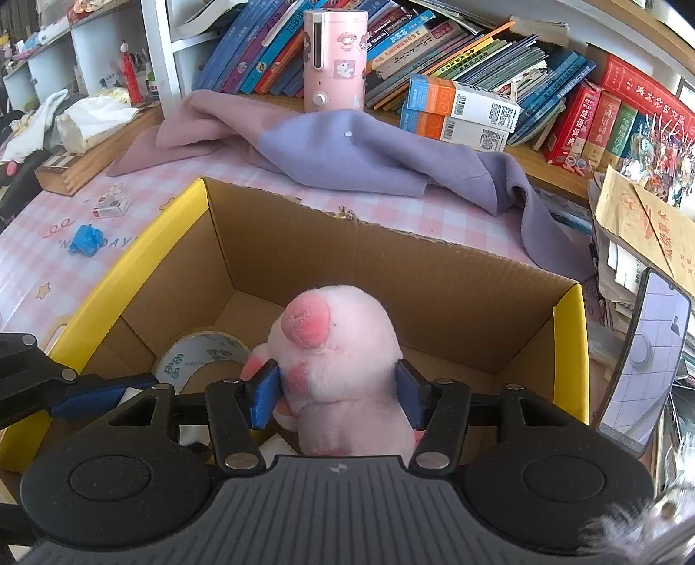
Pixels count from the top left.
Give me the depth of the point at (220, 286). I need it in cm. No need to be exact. Looks like 25 cm.
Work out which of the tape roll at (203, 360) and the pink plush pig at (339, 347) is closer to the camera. the pink plush pig
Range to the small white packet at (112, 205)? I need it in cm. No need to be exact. About 34 cm.
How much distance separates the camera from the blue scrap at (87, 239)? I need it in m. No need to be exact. It's about 0.30 m away.
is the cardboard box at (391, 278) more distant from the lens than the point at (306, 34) No.
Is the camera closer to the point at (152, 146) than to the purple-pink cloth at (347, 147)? No.
